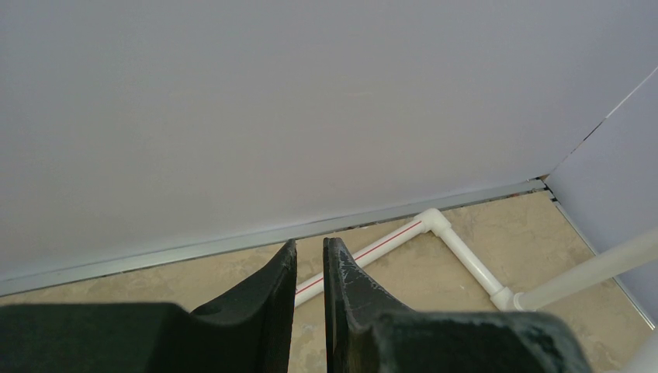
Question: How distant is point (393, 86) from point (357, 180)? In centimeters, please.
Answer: Roughly 17.4 cm.

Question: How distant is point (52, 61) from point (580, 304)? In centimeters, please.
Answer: Roughly 75.6 cm.

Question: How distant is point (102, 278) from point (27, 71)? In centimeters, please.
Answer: Roughly 31.8 cm.

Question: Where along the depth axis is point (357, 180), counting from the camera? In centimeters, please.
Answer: That's 52.5 cm.

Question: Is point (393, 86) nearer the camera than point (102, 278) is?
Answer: Yes.

